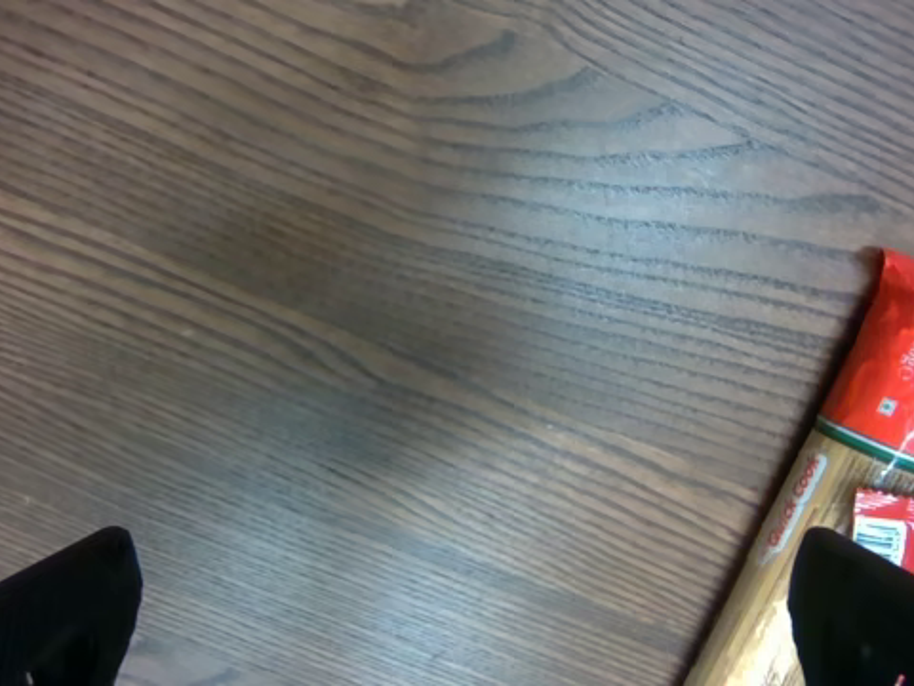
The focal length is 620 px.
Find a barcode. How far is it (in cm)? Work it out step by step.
Pixel: (878, 532)
Endpoints: (854, 536), (905, 543)
Size in the image = sqrt((905 - 854)^2 + (543 - 536)^2) = 51 px
Physical size ≈ 1.7 cm
Depth = focal length * physical size / size in the image = 620 * 1.7 / 51 = 20.7 cm
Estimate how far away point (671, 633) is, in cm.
26.6
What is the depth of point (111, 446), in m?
0.249
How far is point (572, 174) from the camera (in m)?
0.224
